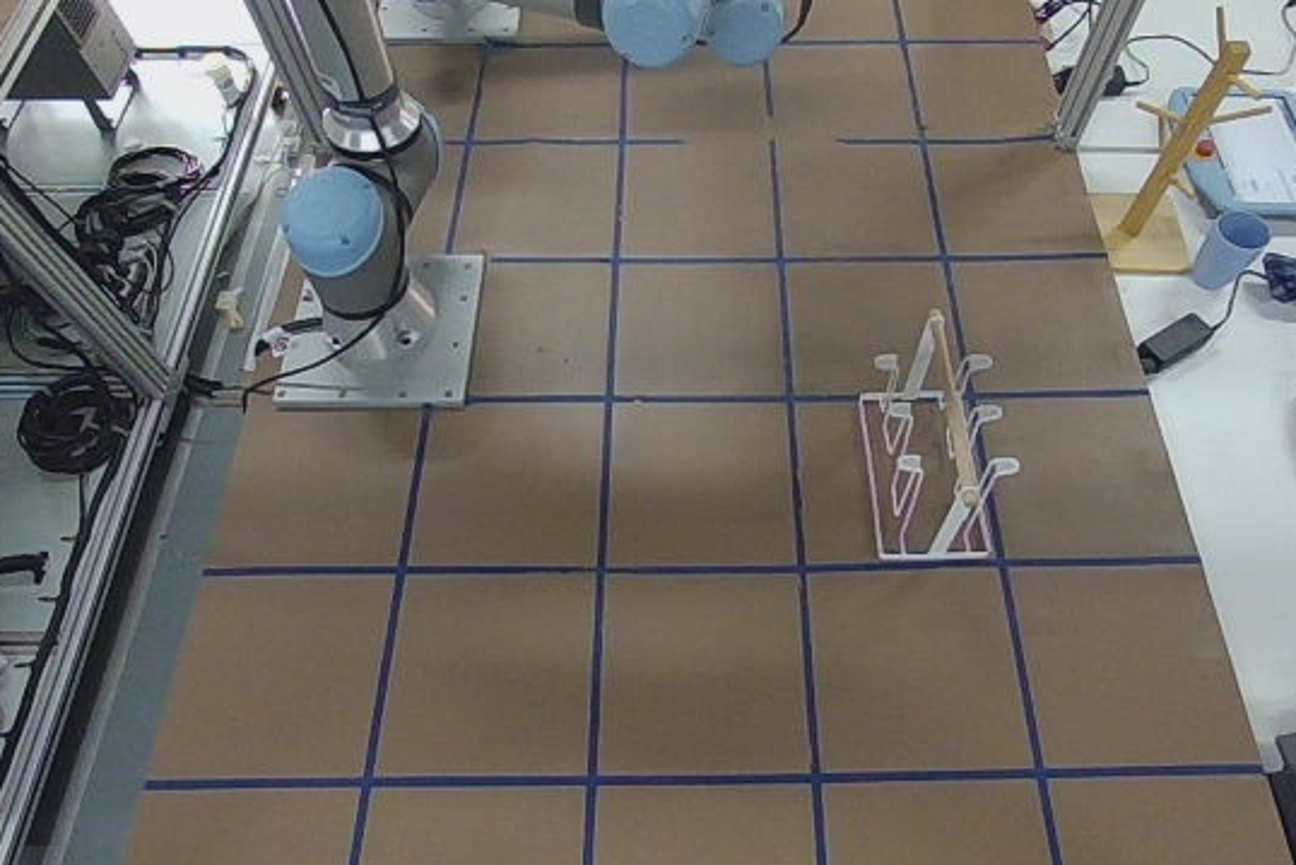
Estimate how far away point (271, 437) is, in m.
1.151
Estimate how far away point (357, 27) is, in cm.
94.6
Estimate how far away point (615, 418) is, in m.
1.162
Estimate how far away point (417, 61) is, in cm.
151.0
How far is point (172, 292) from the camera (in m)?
2.104
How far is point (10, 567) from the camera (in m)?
1.772
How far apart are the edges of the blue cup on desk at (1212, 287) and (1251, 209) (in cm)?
12.1
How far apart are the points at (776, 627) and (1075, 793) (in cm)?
35.4
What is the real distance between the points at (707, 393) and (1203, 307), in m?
0.782
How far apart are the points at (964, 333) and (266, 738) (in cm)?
99.6
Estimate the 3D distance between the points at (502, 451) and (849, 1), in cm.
105.9
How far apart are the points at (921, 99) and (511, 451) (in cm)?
89.5
